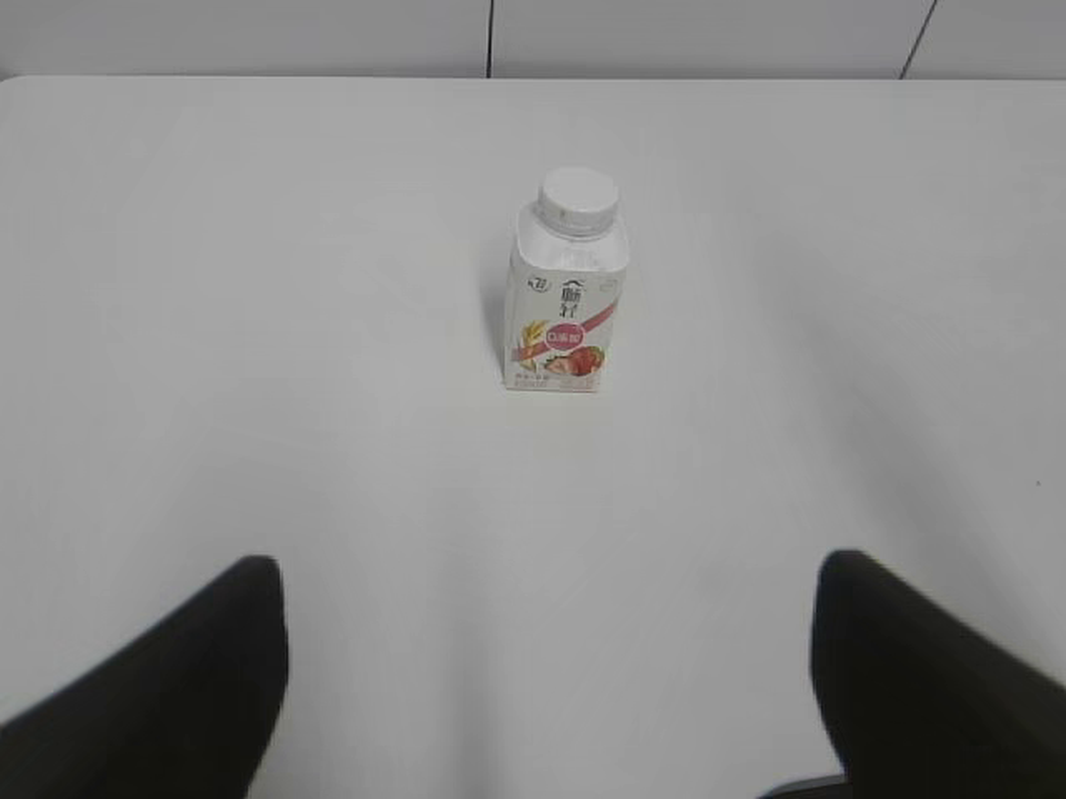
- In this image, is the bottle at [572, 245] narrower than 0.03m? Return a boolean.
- False
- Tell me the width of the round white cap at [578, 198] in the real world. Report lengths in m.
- 0.037m
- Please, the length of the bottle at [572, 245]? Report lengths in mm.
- 124mm
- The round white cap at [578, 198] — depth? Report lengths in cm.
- 39.5cm
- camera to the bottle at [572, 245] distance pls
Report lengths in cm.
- 40.1cm
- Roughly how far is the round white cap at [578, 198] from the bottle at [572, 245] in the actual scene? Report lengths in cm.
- 2.3cm
